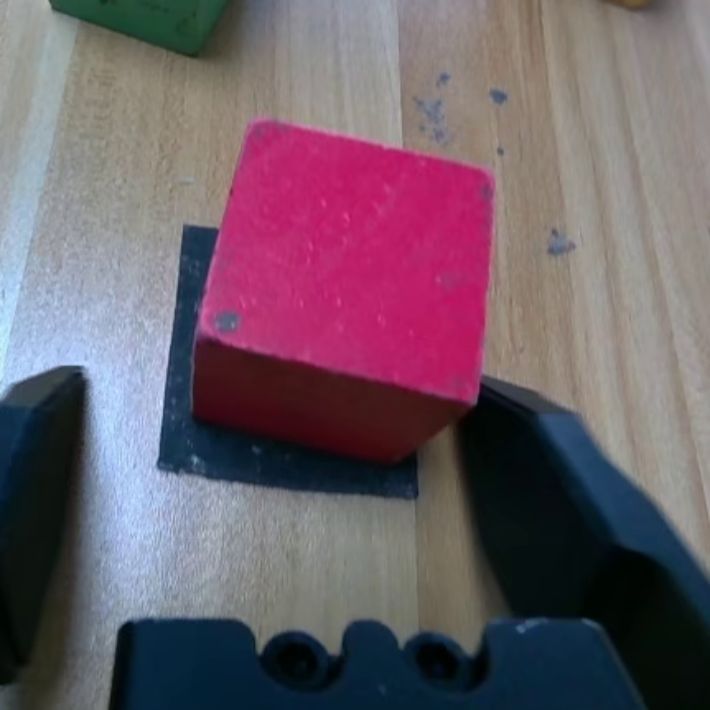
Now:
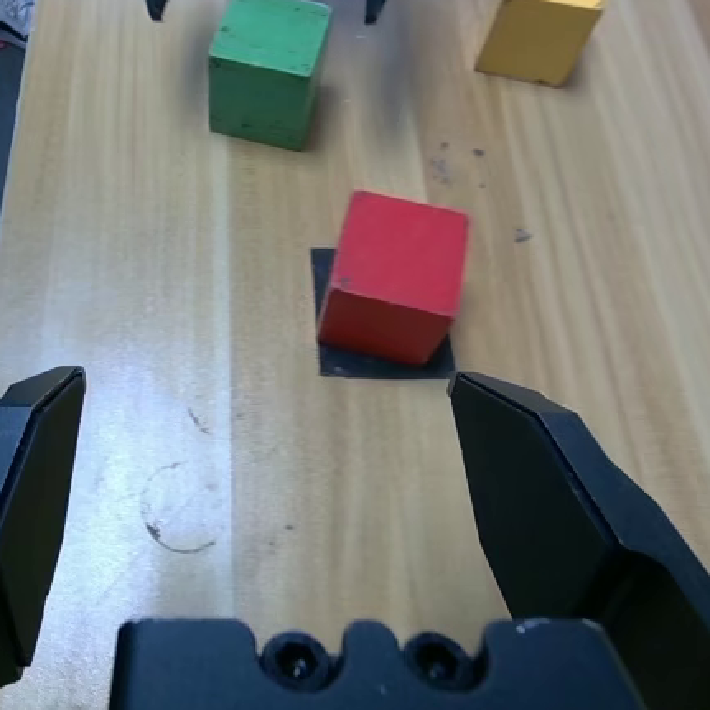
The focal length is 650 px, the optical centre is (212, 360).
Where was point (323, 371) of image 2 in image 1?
[165, 461]
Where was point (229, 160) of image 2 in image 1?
[73, 59]
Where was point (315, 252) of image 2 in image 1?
[191, 234]
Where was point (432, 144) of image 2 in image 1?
[423, 74]
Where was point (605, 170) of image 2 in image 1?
[705, 148]
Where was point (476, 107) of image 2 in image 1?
[502, 25]
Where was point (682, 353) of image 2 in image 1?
out of view
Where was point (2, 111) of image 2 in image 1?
out of view
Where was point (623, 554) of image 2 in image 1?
on the gripper
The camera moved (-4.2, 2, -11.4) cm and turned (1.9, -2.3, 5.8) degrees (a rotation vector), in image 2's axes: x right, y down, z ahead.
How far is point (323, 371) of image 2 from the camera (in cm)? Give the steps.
Same point in image 1: (165, 461)
Lens distortion: small
With the camera's turn undone = (165, 461) rotated by (-1.9, 2.3, -5.8) degrees = (203, 486)
Shift in x = 203 - 323 = -120 px
Pixels from centre = 203 - 212 = -9 px
Depth = (focal length * move right - pixels from centre * move ahead) / shift = (650 * (-4.2) - (-9) * (-11.4)) / (-120) = (-2730 - 102.6) / (-120) = -2832.6 / (-120) = 23.6 cm
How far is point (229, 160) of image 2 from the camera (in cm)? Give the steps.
Same point in image 1: (73, 59)
Lens distortion: small
With the camera's turn undone = (73, 59) rotated by (-1.9, 2.3, -5.8) degrees = (74, 101)
Shift in x = 74 - 229 = -155 px
Pixels from centre = 74 - 212 = -138 px
Depth = (focal length * move right - pixels from centre * move ahead) / shift = (650 * (-4.2) - (-138) * (-11.4)) / (-155) = (-2730 - 1573.2) / (-155) = -4303.2 / (-155) = 27.8 cm
